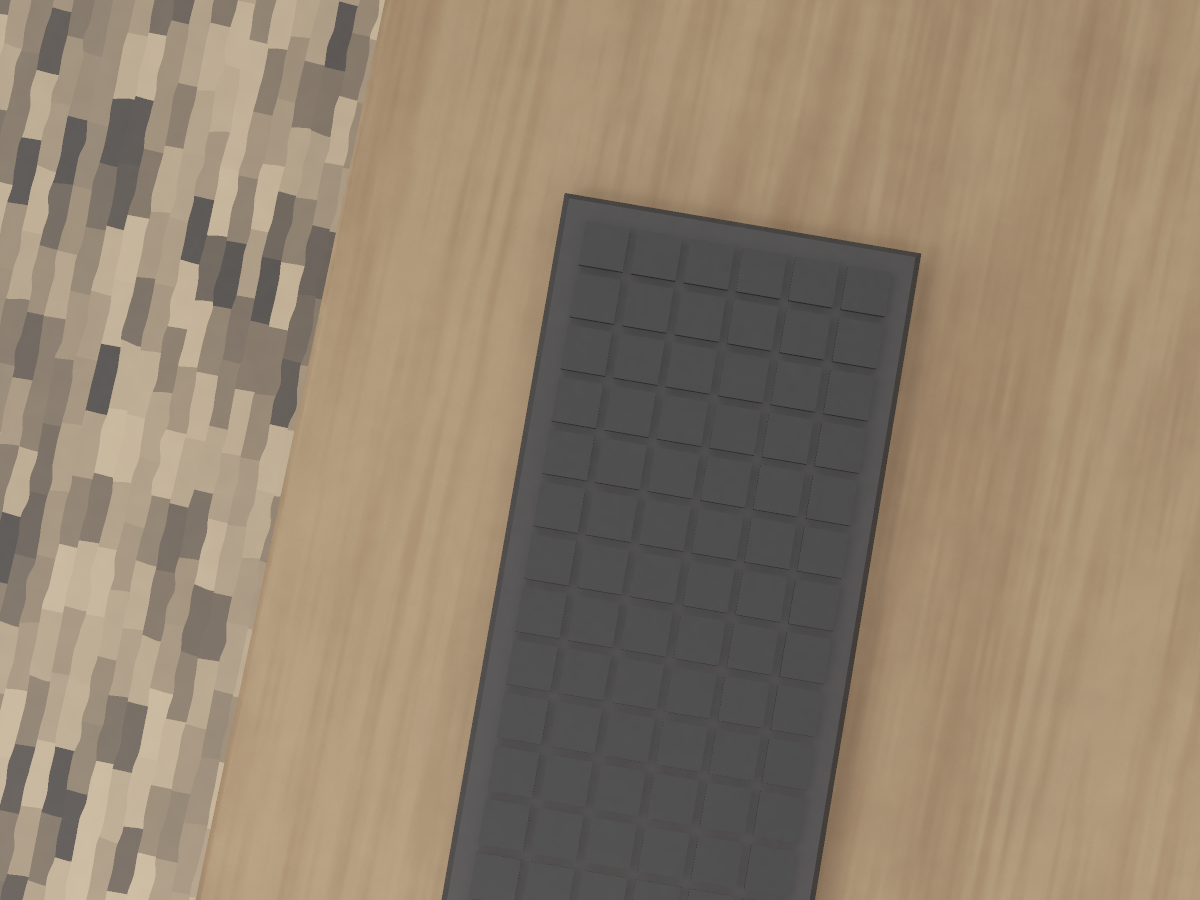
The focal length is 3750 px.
Question: What distance is there between the spot at 383,310 and the keyboard at pixel 682,562? (in feet)
Answer: 0.5ft

Question: From the spot at 599,736, how far is the spot at 45,523? (in feet)
Answer: 3.3ft

Question: How far is it from the spot at 725,637 over to the spot at 104,577? (in feet)
Answer: 3.3ft

Question: What is the distance between the camera and the keyboard at pixel 682,562? (in feet)
Answer: 4.4ft

Question: The spot at 104,577 farther than the spot at 725,637 by? (in feet)
Answer: 3.1ft

Question: What is the distance between the camera and the spot at 45,523? (in feet)
Answer: 7.4ft

Question: Which has the larger depth value, the spot at 975,277 or the spot at 64,570?
Answer: The spot at 64,570

Question: Checking: how far is the spot at 599,736 from my camera right now? (in feet)
Answer: 4.4ft

